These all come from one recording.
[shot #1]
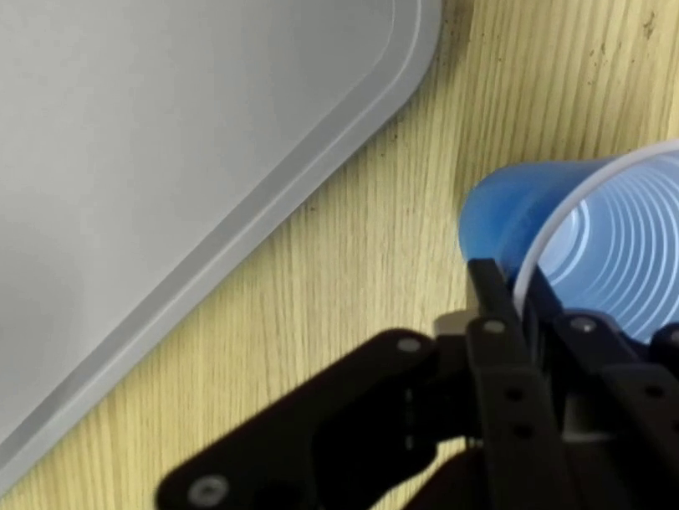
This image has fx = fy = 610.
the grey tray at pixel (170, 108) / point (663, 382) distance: 243 mm
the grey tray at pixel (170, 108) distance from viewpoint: 284 mm
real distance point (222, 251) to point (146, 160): 55 mm
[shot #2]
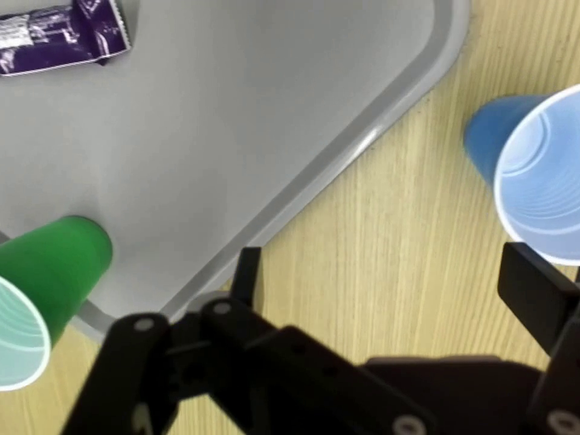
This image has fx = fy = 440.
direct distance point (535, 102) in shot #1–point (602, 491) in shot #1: 213 mm
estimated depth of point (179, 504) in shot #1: 86 mm
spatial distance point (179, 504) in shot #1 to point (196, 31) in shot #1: 231 mm
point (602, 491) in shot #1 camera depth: 85 mm
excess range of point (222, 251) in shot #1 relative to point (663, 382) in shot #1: 196 mm
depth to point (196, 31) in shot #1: 272 mm
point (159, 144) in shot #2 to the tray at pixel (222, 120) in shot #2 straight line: 55 mm
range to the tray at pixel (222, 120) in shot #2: 335 mm
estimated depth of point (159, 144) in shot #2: 347 mm
